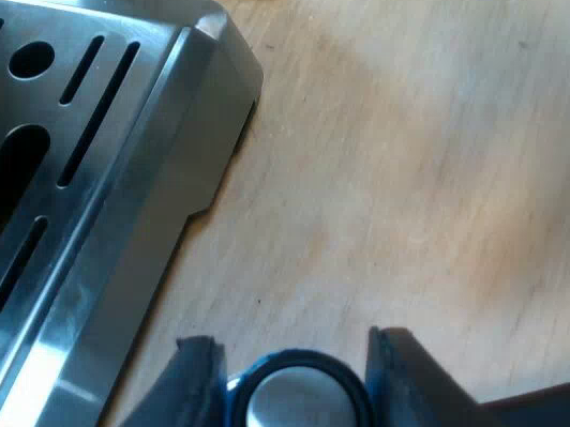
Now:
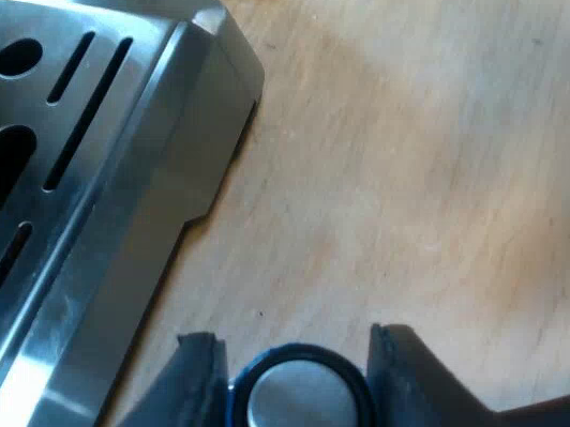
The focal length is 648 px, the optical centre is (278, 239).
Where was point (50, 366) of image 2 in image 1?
[66, 350]
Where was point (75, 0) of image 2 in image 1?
[84, 5]
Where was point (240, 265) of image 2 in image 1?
[240, 256]
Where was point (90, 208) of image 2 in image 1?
[101, 203]
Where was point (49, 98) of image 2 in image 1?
[62, 99]
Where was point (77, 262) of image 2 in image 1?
[90, 253]
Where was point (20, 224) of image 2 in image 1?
[36, 218]
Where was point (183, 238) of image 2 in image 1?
[187, 229]
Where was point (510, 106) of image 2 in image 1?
[495, 106]
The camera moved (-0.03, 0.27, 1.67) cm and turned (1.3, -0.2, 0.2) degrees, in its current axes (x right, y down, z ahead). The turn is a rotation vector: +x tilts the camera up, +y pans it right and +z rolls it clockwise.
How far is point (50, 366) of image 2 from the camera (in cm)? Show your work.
Same point in image 1: (66, 350)
Lens distortion: small
Without the rotation = (66, 350) rotated by (-1.3, 0.2, -0.2) degrees = (68, 366)
Disparity in x = 68 - 50 = 18 px
Pixels from centre = 68 - 278 = -210 px
Depth = (focal length * move right - pixels from centre * move ahead) / disparity = (648 * (-0.03) - (-210) * 1.67) / 18 = (-19.44 - (-350.7)) / 18 = 331.26 / 18 = 18.4 cm
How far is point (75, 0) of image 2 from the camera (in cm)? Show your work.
Same point in image 1: (84, 5)
Lens distortion: small
Without the rotation = (84, 5) rotated by (-1.3, 0.2, -0.2) degrees = (87, 22)
Disparity in y = 22 - 0 = 22 px
Pixels from centre = 22 - 239 = -217 px
Depth = (focal length * move down - pixels from centre * move ahead) / disparity = (648 * 0.27 - (-217) * 1.67) / 22 = (174.96 - (-362.39)) / 22 = 537.35 / 22 = 24.4 cm
